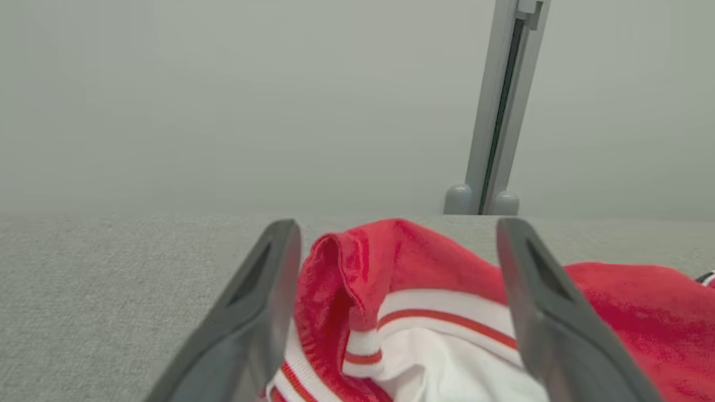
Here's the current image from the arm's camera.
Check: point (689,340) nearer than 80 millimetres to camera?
nope
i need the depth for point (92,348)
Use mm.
261 millimetres
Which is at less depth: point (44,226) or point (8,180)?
point (44,226)
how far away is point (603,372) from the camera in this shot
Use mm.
67 millimetres
